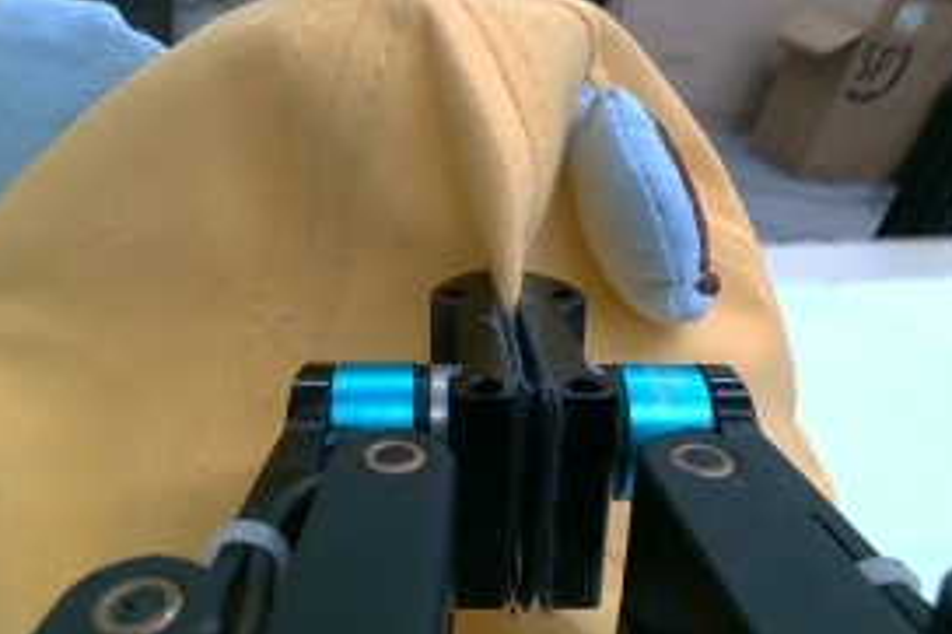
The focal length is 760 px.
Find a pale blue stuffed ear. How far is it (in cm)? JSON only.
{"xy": [642, 208], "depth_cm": 13.3}
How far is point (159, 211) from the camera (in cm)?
12.2
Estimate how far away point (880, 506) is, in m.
0.245
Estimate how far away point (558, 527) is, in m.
0.085
